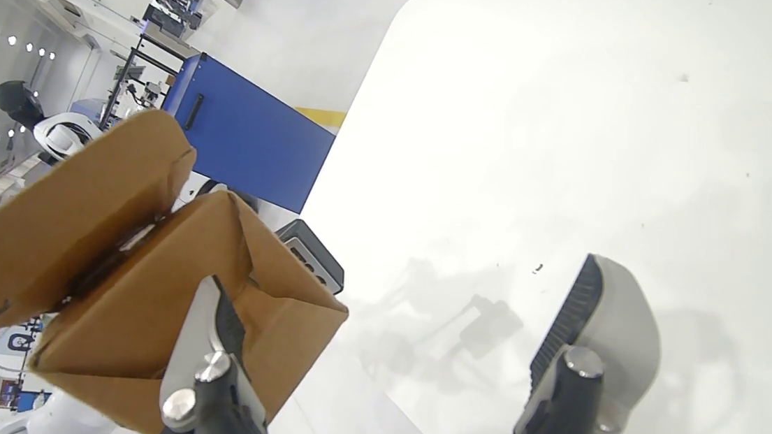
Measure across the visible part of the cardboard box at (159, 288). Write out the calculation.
Real span ≈ 8.3 cm
Edge pixels: (55, 384), (249, 208)
Apparent span = √((249 − 55)² + (384 − 208)²) = 262 px
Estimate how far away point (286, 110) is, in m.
1.442
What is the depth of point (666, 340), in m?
0.246
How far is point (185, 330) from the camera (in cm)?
9.5
